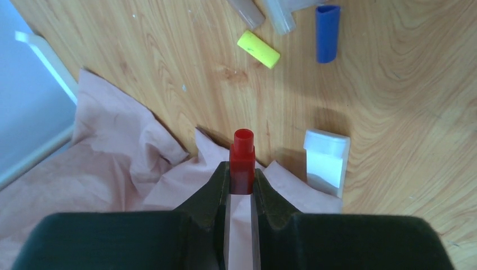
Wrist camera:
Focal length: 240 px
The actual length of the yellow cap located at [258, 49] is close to 0.03m.
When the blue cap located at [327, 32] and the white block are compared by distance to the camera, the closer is the blue cap.
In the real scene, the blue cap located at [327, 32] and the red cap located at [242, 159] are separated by 0.09m, point to point.
